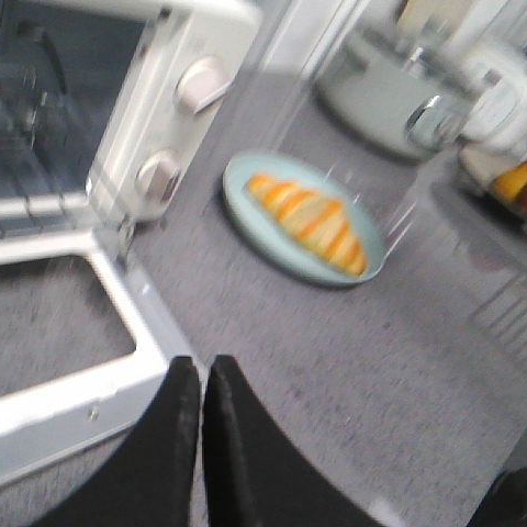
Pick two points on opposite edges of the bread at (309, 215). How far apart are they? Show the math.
Actual size ≈ 14.2 cm
Opposite edges: (251, 178), (364, 251)
Apparent size = √((364 - 251)² + (251 - 178)²) = 135 px
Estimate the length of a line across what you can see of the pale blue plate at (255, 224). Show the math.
Actual size ≈ 19.1 cm
Opposite edges: (226, 169), (378, 271)
Apparent size = √((378 - 226)² + (271 - 169)²) = 183 px
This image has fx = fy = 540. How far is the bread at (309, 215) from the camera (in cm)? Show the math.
Distance from the camera = focal length × actual size / apparent size = 540 × 14.2 / 135 = 56.8 cm
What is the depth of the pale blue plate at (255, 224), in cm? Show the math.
Distance from the camera = focal length × actual size / apparent size = 540 × 19.1 / 183 = 56.4 cm
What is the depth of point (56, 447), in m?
0.29
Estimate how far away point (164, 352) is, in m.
0.36
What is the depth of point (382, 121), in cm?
80.8
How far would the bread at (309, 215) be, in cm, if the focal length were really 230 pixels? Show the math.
Distance from the camera = focal length × actual size / apparent size = 230 × 14.2 / 135 = 24.2 cm
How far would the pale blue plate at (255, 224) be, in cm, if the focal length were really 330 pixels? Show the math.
Distance from the camera = focal length × actual size / apparent size = 330 × 19.1 / 183 = 34.4 cm
